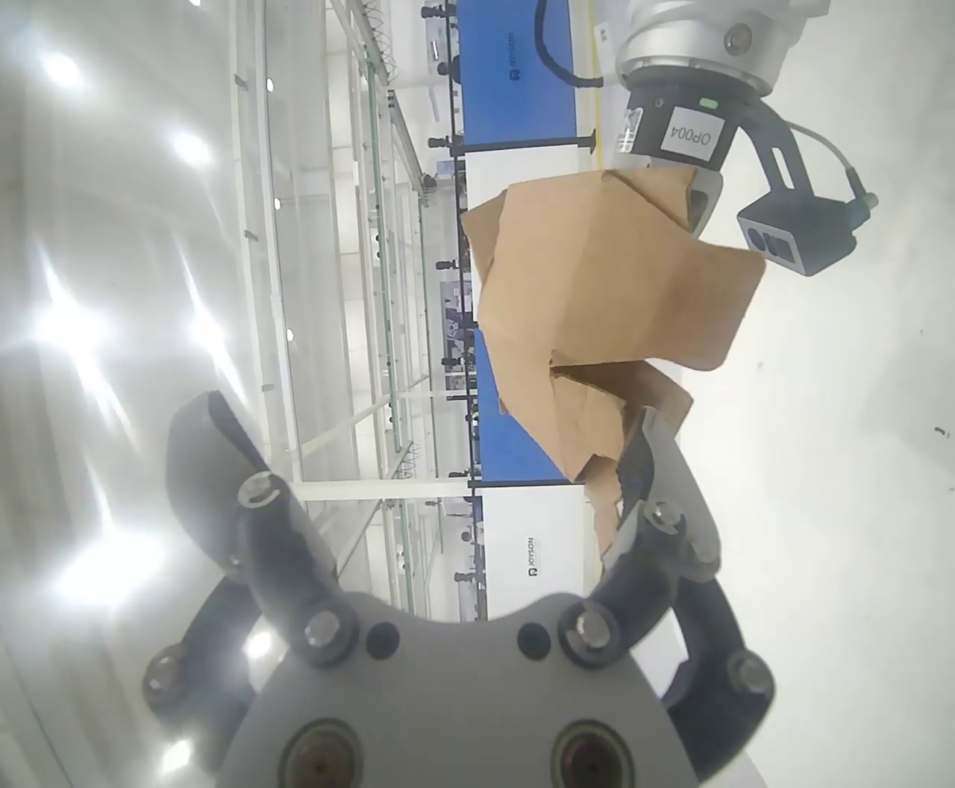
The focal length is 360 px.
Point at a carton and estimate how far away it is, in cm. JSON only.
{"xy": [595, 274], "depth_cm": 13.0}
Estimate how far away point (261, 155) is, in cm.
414.1
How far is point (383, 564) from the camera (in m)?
5.626
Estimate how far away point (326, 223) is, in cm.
515.7
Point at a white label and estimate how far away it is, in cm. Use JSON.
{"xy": [694, 132], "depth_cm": 15.9}
